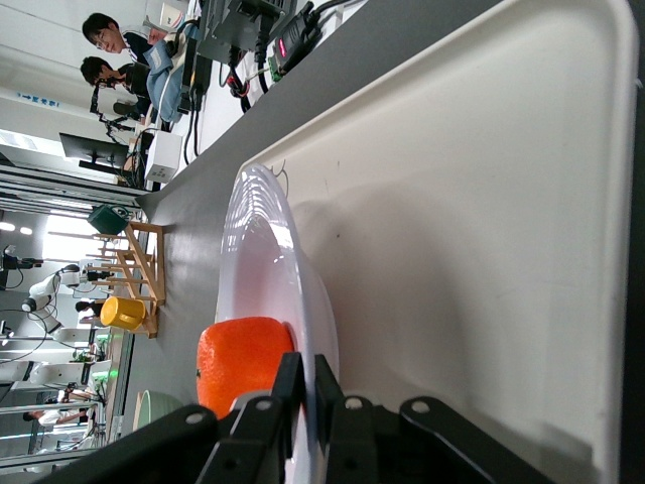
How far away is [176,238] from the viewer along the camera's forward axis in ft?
2.736

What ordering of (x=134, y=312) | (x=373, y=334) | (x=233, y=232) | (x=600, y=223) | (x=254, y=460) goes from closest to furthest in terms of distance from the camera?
(x=254, y=460) < (x=600, y=223) < (x=373, y=334) < (x=233, y=232) < (x=134, y=312)

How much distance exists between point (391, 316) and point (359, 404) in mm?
76

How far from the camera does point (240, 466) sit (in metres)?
0.085

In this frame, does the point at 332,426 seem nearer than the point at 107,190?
Yes

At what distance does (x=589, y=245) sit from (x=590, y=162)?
0.026m

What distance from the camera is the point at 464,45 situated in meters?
0.167

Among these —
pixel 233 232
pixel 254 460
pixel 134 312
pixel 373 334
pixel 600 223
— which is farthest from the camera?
pixel 134 312

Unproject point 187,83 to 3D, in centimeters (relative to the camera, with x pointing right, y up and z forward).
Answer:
(-29.5, 34.2, 82.6)

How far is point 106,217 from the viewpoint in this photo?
3.313 ft

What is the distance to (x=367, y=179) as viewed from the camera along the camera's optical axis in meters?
0.225

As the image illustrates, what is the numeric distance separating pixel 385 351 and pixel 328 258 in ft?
0.256

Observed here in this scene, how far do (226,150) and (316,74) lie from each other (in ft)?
0.891

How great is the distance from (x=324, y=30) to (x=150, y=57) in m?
0.901

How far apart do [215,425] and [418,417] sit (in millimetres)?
58

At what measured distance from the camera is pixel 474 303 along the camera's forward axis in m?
0.151

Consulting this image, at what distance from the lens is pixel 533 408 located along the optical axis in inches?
4.94

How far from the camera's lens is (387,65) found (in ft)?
0.753

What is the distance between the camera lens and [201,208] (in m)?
0.653

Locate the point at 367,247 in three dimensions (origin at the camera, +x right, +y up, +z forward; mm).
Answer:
(23, -2, 216)

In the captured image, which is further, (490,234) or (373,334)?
(373,334)

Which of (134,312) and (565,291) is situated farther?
(134,312)

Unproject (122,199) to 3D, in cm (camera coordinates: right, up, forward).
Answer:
(-71.2, 15.4, 135.3)
